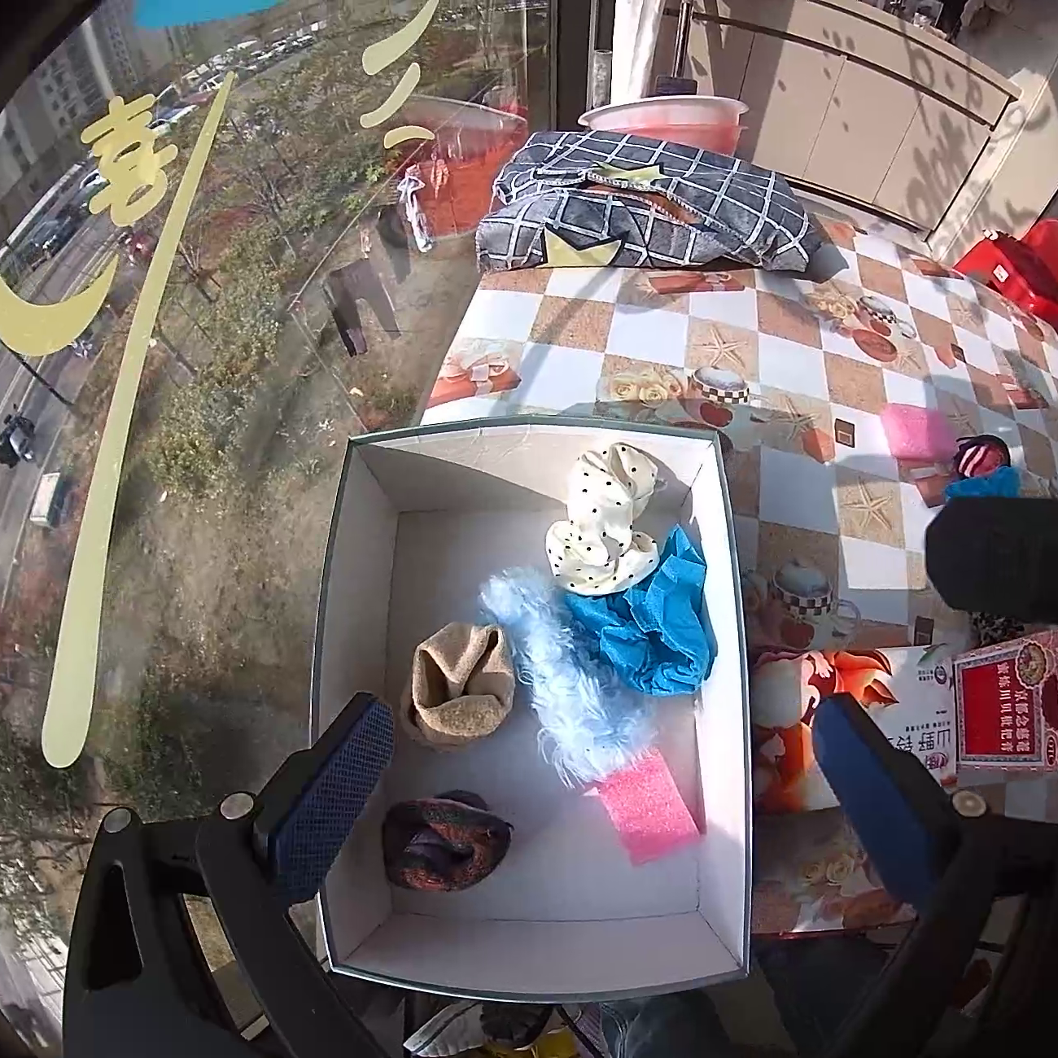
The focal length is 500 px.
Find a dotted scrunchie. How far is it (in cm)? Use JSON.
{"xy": [605, 521], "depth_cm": 26.1}
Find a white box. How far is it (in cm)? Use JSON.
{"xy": [532, 959], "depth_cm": 20.0}
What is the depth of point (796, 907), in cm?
26.0
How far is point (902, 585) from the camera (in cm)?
33.9
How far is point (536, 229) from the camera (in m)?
0.368
